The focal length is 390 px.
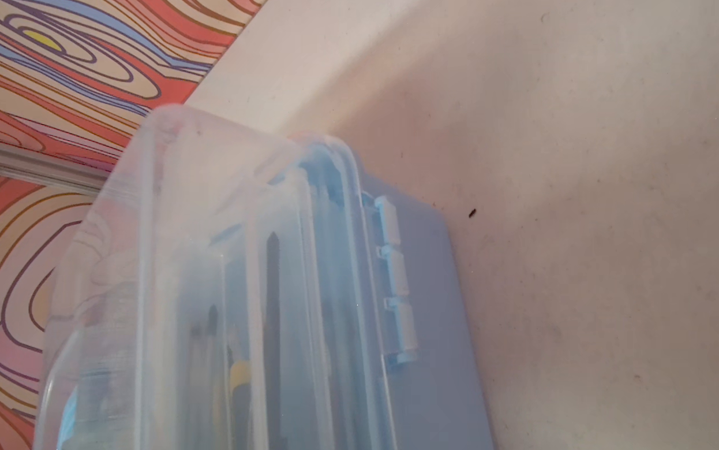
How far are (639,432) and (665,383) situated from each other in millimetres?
17

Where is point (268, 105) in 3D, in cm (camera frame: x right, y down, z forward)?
(-7.5, -9.2, 34.8)

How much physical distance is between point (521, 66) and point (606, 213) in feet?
0.24

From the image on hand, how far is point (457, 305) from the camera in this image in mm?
166

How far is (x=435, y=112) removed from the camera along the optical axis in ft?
0.68

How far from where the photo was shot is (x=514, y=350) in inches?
5.85

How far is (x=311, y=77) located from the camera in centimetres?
30.5

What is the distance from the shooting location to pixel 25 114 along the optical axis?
597 millimetres

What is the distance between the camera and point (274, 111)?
337 mm

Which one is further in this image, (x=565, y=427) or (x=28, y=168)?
(x=28, y=168)

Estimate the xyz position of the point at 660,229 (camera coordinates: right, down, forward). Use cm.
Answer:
(10.1, 0.2, 12.2)

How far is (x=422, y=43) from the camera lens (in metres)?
0.22

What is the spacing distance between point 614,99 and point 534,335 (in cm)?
8.9

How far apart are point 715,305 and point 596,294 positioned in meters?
0.03

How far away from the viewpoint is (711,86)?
0.12m

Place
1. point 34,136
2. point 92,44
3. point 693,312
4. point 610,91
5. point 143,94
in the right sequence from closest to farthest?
point 693,312 < point 610,91 < point 92,44 < point 143,94 < point 34,136

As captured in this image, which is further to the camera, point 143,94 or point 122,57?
point 143,94

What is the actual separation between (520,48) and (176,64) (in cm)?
45.6

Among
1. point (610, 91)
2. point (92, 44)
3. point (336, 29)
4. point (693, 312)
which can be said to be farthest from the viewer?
point (92, 44)

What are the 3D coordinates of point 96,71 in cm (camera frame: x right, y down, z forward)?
(-31.8, -17.1, 52.5)

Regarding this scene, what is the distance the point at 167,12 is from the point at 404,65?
0.34 m

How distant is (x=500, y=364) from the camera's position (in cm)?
15.2

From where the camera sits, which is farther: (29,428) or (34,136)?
(34,136)
